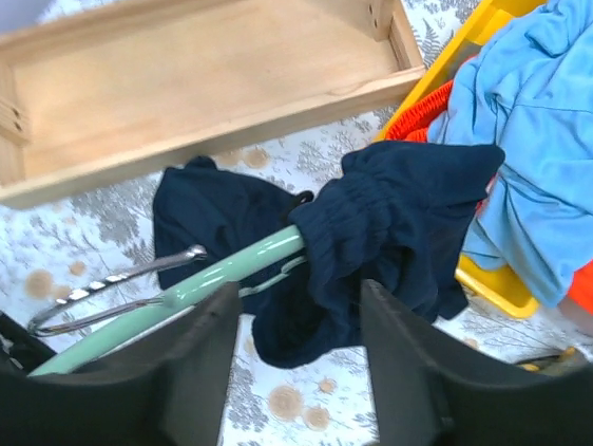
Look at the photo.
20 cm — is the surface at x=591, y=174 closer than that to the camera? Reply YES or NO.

NO

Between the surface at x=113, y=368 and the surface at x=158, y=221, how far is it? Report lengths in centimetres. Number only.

44.9

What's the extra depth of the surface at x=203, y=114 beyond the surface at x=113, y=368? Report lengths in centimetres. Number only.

50.3

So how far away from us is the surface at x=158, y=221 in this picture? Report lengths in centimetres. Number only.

50.0

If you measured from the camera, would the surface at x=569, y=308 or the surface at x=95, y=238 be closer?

surface at x=569, y=308

